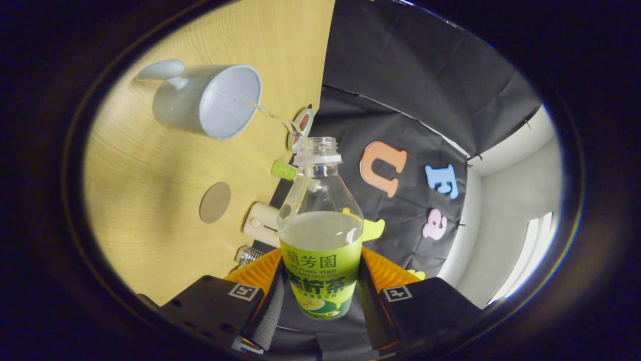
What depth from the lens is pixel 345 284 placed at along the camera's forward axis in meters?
0.098

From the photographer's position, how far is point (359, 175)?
81.5 cm

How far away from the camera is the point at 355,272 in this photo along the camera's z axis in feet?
0.343

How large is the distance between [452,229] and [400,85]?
1.199 m

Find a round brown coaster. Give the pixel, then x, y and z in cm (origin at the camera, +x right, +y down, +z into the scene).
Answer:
(215, 202), at (-26.3, 5.1, 32.0)

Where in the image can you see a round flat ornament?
[302,125]

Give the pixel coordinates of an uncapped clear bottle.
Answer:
(320, 225)

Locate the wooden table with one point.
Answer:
(150,200)

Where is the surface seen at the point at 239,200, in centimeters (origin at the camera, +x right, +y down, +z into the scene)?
(-26.2, 5.8, 44.4)

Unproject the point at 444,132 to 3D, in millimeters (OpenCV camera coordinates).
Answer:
(870, -427, 872)

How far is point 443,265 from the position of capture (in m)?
0.853

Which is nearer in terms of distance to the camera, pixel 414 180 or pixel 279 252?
pixel 279 252

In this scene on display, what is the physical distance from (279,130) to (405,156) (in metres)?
0.723

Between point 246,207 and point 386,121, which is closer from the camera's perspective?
point 246,207

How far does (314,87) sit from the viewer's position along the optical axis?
2.061 ft

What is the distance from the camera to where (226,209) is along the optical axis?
0.382m

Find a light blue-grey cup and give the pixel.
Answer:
(210, 100)

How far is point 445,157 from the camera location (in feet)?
3.046

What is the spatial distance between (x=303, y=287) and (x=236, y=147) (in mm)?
354

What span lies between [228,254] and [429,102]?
134.7cm

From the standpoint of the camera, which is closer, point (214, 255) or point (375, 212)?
point (214, 255)

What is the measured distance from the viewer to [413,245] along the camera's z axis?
815mm
